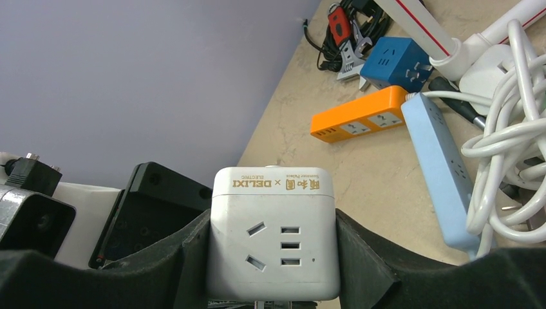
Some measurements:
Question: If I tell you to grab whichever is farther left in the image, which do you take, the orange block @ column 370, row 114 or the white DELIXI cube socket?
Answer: the white DELIXI cube socket

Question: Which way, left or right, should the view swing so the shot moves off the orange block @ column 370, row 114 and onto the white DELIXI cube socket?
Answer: left

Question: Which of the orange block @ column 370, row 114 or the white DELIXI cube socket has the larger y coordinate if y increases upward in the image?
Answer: the orange block

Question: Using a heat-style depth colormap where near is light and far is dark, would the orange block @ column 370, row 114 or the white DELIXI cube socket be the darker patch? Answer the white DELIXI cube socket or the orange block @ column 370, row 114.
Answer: the orange block

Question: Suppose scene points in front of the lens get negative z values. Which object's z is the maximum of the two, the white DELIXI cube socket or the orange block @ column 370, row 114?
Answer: the white DELIXI cube socket

